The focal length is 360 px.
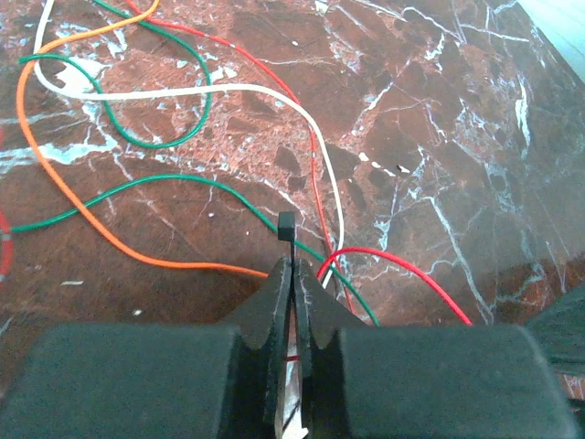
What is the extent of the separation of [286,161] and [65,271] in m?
0.108

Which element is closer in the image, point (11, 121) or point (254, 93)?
point (11, 121)

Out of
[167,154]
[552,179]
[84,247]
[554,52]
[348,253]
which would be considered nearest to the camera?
[84,247]

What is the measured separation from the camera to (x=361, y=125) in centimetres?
22.1

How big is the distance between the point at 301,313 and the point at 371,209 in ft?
0.395

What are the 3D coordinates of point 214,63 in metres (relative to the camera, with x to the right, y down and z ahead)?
(-0.041, -0.082, 0.185)

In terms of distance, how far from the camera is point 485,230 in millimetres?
243

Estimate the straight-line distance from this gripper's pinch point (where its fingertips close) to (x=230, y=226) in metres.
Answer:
0.027

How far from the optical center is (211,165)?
0.534 feet

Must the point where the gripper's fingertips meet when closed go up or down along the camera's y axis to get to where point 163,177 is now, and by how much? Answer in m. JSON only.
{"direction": "up", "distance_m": 0.036}

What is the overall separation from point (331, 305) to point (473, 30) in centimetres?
37.6

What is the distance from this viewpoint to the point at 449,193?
239 mm

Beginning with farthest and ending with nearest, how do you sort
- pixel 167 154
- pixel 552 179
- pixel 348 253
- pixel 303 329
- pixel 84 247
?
pixel 552 179
pixel 348 253
pixel 167 154
pixel 84 247
pixel 303 329

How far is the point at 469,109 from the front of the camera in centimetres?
29.3

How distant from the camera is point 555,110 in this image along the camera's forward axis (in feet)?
1.244

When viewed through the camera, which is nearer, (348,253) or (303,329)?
(303,329)

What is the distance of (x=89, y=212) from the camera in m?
0.125

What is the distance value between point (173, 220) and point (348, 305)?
89 mm

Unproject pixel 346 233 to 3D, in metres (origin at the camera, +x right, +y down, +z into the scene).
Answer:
(0.028, 0.007, 0.185)

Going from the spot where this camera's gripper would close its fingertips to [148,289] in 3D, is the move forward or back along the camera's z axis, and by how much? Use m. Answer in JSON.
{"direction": "back", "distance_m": 0.018}

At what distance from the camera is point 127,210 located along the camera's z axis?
13.8 centimetres

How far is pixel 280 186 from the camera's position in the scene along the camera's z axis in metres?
0.176

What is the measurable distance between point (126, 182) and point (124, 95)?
42 millimetres

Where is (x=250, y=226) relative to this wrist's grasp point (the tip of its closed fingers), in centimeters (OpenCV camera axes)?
(-1.3, -1.5, 1.1)

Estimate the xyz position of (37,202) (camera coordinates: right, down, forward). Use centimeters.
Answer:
(-9.0, -0.6, 12.5)

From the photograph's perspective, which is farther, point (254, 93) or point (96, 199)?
point (254, 93)

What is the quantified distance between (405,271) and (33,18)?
209mm
